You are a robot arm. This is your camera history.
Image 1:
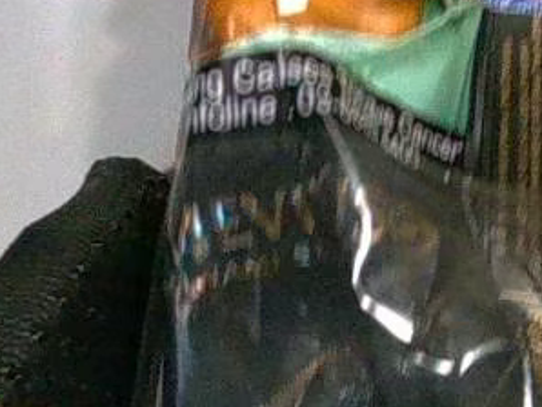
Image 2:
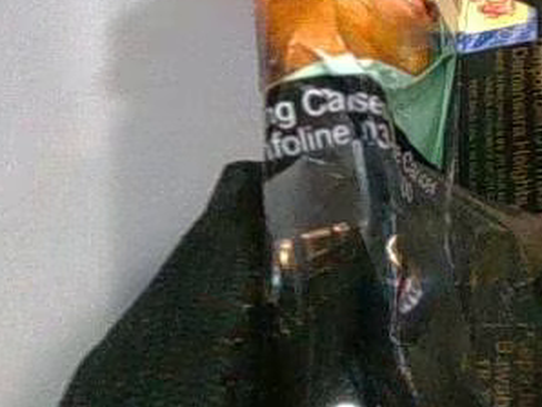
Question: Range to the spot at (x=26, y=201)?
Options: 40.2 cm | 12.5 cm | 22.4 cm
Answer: 12.5 cm

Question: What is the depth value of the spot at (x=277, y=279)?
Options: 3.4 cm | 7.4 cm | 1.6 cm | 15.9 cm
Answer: 7.4 cm

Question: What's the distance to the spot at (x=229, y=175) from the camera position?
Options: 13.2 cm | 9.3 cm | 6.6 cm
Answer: 9.3 cm

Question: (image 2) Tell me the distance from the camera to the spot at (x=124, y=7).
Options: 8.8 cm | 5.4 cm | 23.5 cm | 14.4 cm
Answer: 14.4 cm

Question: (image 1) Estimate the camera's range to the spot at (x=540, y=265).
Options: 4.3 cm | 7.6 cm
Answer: 7.6 cm

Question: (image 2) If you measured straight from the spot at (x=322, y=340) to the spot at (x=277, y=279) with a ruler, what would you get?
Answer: 0.8 cm

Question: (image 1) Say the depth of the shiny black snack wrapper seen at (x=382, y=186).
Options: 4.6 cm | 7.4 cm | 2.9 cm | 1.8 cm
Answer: 7.4 cm

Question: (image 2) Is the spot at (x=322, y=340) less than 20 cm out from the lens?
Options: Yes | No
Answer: Yes

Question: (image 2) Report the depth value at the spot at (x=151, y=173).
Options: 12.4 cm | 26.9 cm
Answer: 12.4 cm

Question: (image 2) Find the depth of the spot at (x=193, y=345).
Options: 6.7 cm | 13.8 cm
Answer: 6.7 cm

